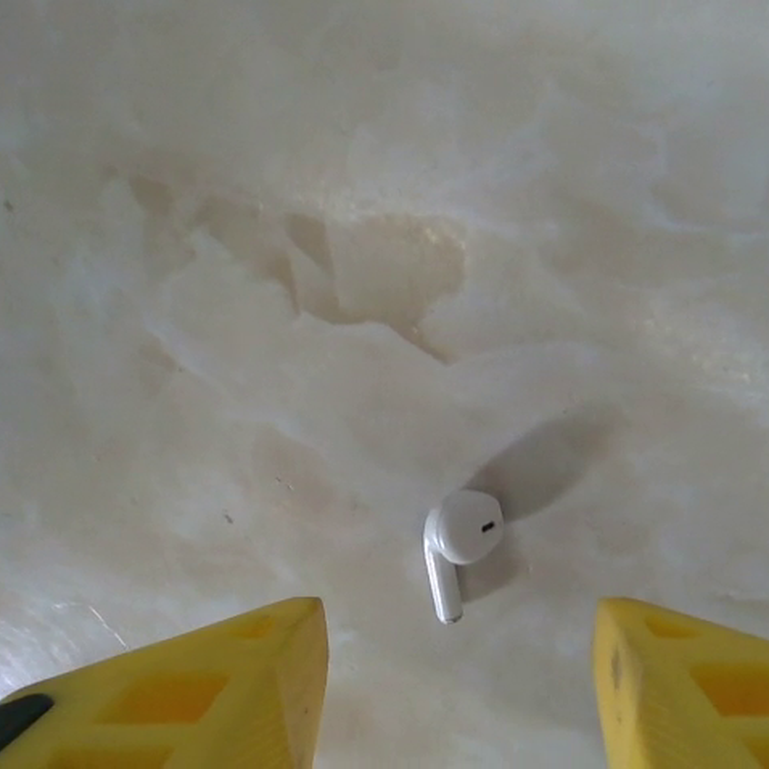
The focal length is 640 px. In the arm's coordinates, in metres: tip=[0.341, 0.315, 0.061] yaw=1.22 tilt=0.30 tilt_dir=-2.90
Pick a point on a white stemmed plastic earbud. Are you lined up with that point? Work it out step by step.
White stemmed plastic earbud: pixel (456, 551)
Where the gripper would land: (496, 502)
Offset right in the picture ≈ -0.009 m
Offset up in the picture ≈ -0.012 m
Picture right, in the arm's axes = (cos(yaw), sin(yaw)) = (cos(1.22), sin(1.22)) = (0.344, 0.939)
Picture up, in the arm's axes = (-sin(yaw), cos(yaw)) = (-0.939, 0.344)
Move = offset right * picture right + offset up * picture up = -0.009 * (0.344, 0.939) + (-0.012) * (-0.939, 0.344) = (0.008, -0.013) m
New position = tip + move = (0.341, 0.315) + (0.008, -0.013) = (0.349, 0.302) m
Length of the move = sqrt(0.008^2 + (-0.013)^2) = 0.015 m
Lined up (within 0.02 m)? 0.015 < 0.02, so yes
